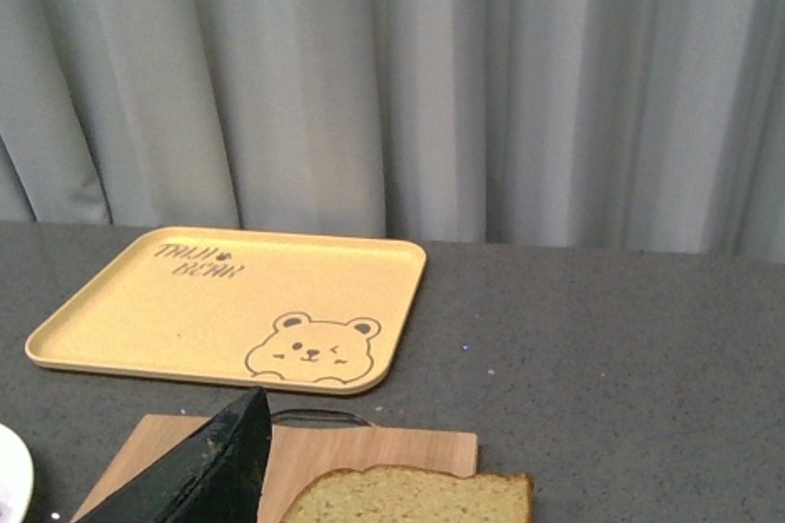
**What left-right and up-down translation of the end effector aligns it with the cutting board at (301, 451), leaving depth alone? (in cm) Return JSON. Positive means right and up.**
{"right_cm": -12.6, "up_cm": -26.9}

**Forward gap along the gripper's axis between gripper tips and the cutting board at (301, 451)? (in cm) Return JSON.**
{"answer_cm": 24.5}

